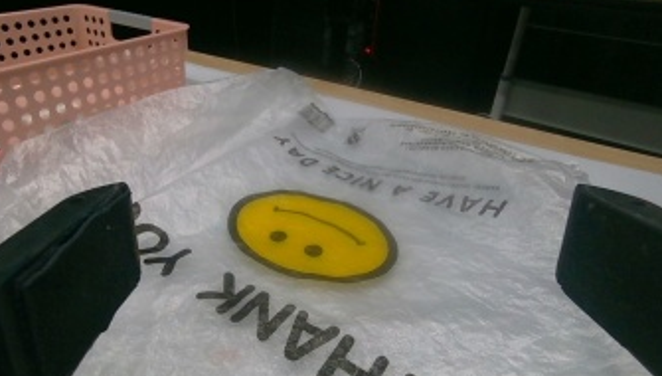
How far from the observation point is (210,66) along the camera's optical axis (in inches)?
24.28

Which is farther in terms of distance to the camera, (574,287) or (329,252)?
(329,252)

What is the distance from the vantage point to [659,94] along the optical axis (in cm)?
143.7

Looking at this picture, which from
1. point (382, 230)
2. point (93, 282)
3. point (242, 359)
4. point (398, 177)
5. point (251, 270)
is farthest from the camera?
point (398, 177)

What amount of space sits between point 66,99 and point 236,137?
151 millimetres

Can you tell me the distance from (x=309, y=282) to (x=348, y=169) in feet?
0.449

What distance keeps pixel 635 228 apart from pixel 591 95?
1726mm

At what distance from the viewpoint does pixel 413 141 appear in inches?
14.66

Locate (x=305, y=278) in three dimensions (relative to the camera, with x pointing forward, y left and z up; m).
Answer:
(0.252, 0.015, -0.053)

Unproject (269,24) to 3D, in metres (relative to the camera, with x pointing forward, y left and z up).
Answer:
(1.544, 0.224, 0.592)

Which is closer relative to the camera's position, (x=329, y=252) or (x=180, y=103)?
(x=329, y=252)

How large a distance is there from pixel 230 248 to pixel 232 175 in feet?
0.292

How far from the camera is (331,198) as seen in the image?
32.4 cm

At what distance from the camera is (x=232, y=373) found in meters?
0.199

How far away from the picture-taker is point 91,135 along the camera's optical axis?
1.064 ft

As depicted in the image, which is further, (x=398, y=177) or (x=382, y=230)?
(x=398, y=177)

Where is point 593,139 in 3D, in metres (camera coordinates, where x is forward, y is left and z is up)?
(1.581, -0.944, 0.175)

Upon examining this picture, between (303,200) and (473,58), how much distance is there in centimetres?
165.5

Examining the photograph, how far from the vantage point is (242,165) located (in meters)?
0.356

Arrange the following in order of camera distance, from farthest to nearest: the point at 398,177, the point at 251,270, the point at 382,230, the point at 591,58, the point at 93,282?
1. the point at 591,58
2. the point at 398,177
3. the point at 382,230
4. the point at 251,270
5. the point at 93,282

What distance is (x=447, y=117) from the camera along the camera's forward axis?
20.57 inches

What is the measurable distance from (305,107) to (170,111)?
13.5 centimetres

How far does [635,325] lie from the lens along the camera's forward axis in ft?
0.246
